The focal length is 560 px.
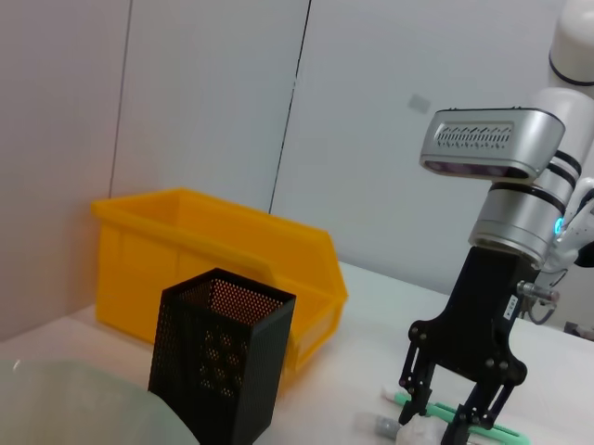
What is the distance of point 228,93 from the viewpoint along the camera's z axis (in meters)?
0.711

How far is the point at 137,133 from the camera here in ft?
1.857

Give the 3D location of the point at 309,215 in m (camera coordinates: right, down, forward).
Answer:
(0.031, -0.016, 0.927)

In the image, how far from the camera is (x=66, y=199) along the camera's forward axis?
500 millimetres

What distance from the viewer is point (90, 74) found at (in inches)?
19.12

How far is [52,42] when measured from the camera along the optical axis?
1.443 feet

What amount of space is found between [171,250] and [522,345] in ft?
1.510

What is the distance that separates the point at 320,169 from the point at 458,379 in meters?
0.426

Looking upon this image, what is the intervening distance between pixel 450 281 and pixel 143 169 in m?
0.506

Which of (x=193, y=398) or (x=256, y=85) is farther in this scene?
(x=256, y=85)

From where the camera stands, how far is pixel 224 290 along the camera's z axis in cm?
44.0

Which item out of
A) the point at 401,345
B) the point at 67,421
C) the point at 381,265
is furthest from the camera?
the point at 381,265

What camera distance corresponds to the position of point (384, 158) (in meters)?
0.866

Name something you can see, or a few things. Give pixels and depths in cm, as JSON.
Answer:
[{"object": "pen holder", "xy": [221, 356], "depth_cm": 36.8}]

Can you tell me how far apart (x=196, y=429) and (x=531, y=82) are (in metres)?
0.646

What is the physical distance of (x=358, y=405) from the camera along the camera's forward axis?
1.628 feet

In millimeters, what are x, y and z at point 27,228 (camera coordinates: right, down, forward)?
(-216, 3, 468)

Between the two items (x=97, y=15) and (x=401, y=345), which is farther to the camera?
(x=401, y=345)
